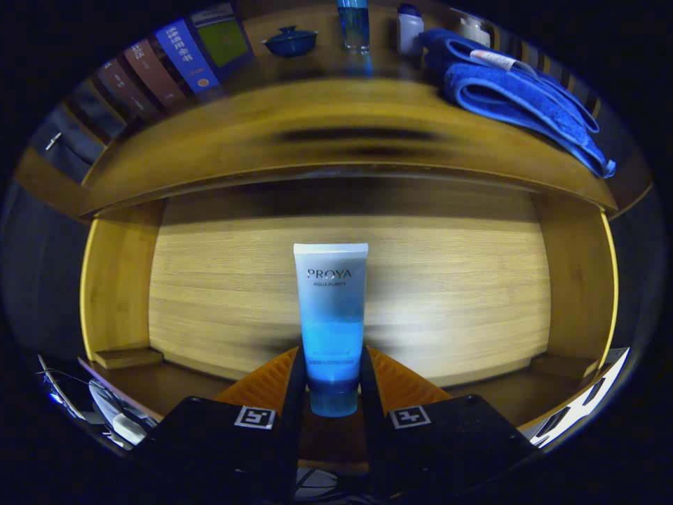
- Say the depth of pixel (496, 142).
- About 114 millimeters.
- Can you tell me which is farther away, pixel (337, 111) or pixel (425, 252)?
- Pixel (425, 252).
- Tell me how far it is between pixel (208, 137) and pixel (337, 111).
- About 99 millimeters.
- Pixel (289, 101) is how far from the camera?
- About 139 millimeters.
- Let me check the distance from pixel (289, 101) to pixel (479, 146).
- About 142 millimeters.
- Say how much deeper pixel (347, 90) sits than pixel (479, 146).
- About 27 millimeters.
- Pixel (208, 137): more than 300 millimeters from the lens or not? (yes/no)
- No.
